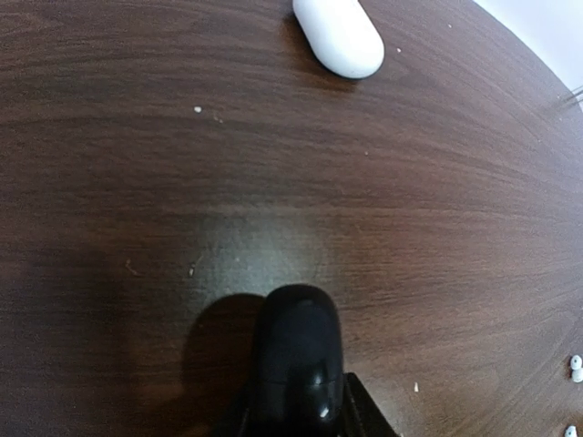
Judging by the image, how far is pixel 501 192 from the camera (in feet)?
0.60

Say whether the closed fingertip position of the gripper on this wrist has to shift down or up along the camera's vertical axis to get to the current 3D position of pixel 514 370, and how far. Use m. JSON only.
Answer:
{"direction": "down", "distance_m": 0.042}

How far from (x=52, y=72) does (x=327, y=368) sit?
14.9 centimetres

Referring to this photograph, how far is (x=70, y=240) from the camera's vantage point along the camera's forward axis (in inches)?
3.22

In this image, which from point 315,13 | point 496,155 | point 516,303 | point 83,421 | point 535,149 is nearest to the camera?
point 83,421

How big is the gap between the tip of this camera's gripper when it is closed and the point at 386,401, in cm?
4.7

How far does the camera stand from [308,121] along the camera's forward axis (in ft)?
0.42

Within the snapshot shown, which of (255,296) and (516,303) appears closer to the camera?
(255,296)

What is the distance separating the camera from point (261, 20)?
0.442 ft

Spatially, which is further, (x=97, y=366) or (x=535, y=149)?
(x=535, y=149)

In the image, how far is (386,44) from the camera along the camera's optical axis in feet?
0.56

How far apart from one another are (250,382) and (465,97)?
0.23 metres

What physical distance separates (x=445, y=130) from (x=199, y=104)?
0.14 meters

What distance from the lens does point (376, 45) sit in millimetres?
133

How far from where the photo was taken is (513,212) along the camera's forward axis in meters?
0.19

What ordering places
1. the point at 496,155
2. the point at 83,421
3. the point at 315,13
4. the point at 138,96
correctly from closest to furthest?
the point at 83,421 < the point at 138,96 < the point at 315,13 < the point at 496,155

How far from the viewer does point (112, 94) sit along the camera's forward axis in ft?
0.32

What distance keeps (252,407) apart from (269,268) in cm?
4.9

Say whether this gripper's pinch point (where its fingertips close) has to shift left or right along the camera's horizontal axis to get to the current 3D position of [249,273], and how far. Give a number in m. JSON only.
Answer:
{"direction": "left", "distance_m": 0.019}

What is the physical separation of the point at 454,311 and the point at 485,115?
16.4 centimetres

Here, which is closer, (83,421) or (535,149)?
(83,421)

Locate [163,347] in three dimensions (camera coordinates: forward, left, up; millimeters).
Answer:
(87, 44, -38)

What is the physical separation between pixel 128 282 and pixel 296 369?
0.195 feet

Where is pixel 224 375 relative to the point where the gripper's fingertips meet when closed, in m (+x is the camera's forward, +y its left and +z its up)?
(-0.001, 0.026, 0.004)

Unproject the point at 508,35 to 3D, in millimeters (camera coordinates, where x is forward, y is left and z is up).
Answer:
(335, -325, 300)

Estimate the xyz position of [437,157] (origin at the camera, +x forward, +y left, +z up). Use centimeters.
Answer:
(16.0, -7.9, 4.0)

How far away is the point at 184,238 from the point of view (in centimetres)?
9.8
